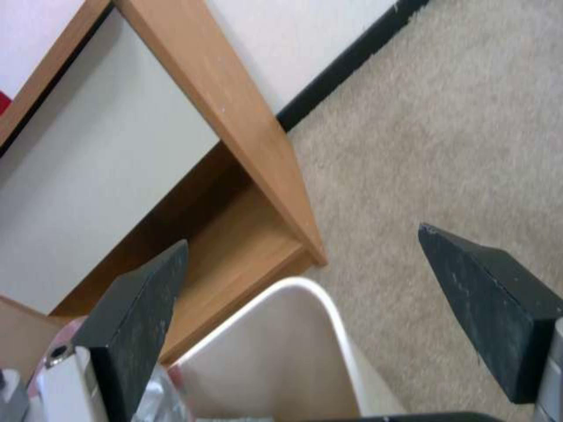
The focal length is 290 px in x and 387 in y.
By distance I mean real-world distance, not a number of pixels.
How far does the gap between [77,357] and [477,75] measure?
0.681m

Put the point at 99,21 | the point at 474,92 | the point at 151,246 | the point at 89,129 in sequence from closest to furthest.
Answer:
the point at 99,21
the point at 89,129
the point at 474,92
the point at 151,246

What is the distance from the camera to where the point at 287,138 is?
743 millimetres

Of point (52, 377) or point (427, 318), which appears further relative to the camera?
point (427, 318)

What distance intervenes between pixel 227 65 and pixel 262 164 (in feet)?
0.613

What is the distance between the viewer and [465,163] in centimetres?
48.5

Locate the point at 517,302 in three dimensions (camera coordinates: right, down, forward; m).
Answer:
(0.061, 0.017, 0.073)

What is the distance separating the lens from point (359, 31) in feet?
2.399

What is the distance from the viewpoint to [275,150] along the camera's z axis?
554 millimetres

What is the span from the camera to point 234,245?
61.0 centimetres

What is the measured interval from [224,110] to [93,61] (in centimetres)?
14.8

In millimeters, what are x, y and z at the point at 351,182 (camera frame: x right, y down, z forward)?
(148, -49, 603)

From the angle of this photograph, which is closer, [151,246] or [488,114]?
[488,114]

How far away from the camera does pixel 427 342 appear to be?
40.2cm

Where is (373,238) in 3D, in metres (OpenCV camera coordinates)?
(0.168, 0.035, 0.519)

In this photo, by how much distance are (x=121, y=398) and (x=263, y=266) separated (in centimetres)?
46.7

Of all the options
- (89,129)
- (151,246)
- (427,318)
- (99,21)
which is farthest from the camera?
(151,246)

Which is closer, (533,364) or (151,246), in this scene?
(533,364)

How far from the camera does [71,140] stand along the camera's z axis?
33.7 centimetres

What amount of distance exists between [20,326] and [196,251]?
68.5 cm

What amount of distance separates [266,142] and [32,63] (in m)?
0.510

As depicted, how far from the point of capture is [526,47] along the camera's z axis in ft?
1.692

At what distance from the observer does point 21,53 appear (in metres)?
0.576
